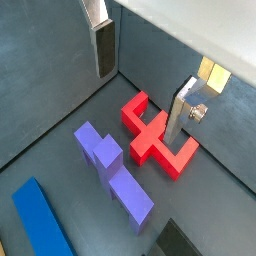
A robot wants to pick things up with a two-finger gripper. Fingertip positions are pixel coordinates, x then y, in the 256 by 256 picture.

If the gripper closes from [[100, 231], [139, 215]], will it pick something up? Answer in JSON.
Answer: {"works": false, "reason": "finger_hits_object"}

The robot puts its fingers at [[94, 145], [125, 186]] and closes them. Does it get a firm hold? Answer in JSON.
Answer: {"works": true}

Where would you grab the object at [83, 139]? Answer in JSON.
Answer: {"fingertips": [[90, 171], [128, 157]]}

